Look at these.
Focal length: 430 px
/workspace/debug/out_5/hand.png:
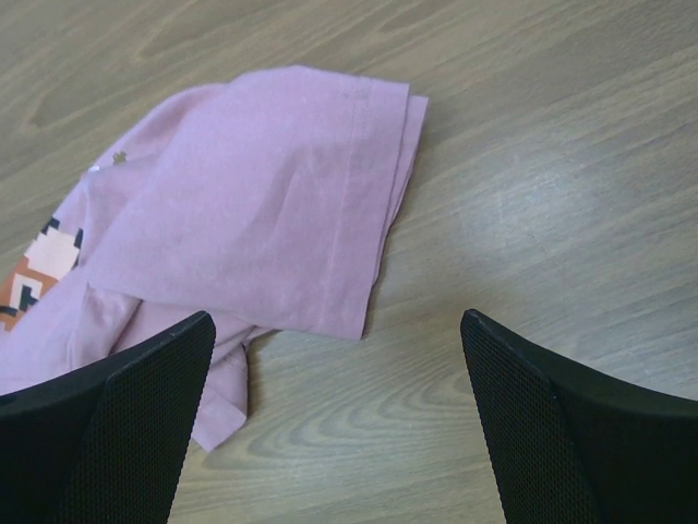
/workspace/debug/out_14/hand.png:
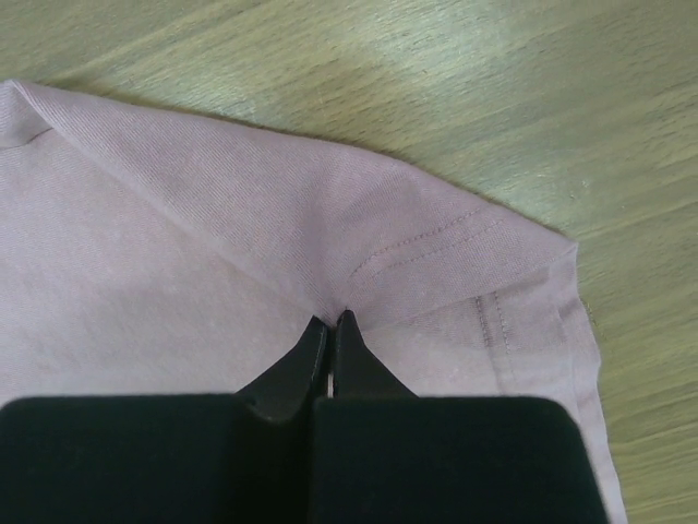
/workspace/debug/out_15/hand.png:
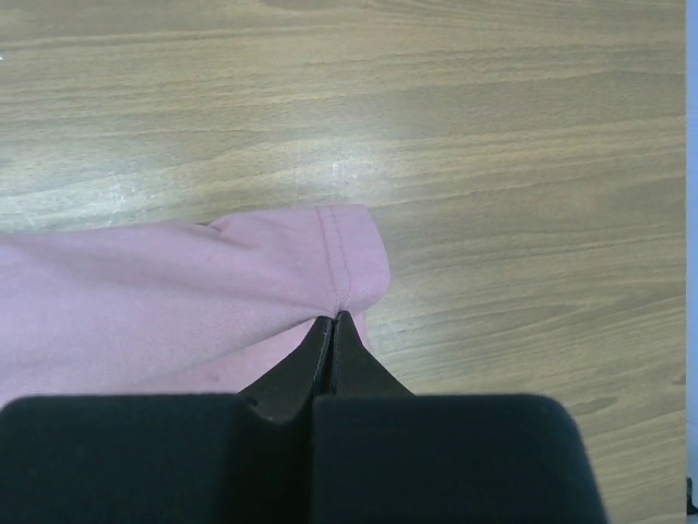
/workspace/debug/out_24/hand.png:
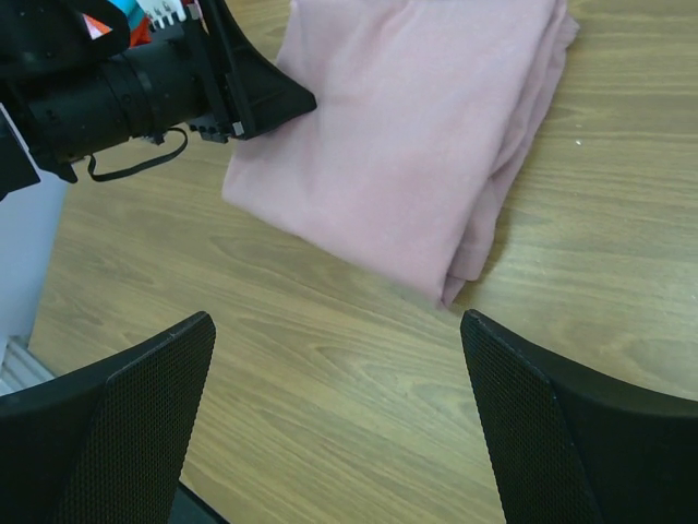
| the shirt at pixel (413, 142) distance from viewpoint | 291 mm |
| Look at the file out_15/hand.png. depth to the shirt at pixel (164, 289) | 216 mm |
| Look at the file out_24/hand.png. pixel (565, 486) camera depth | 78 mm |
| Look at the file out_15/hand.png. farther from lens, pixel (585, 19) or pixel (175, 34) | pixel (585, 19) |
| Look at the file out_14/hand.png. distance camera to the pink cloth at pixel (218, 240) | 143 mm |
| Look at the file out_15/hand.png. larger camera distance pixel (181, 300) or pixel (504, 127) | pixel (504, 127) |
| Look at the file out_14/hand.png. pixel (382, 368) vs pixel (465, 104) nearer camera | pixel (382, 368) |
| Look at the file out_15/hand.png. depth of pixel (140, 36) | 230 mm |
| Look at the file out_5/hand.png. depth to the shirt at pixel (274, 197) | 229 mm |
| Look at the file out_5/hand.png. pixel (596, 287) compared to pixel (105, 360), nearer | pixel (105, 360) |
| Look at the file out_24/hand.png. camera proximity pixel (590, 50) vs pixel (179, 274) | pixel (590, 50) |
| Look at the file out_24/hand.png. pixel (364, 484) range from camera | 322 mm |
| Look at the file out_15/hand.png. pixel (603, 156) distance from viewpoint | 288 mm |
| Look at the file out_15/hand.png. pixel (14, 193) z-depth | 228 mm |
